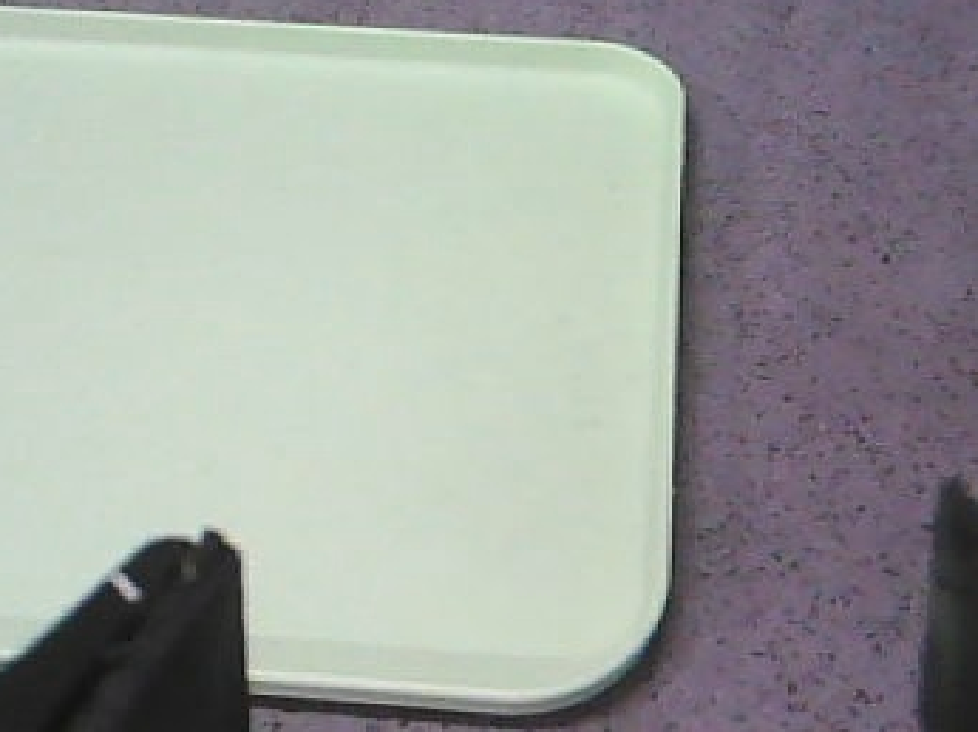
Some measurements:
1. State the distance between the gripper fingertips and the tray at pixel (32,290). Measure in m. No need to be exact.
The Euclidean distance from the gripper fingertips to the tray at pixel (32,290) is 0.33 metres.
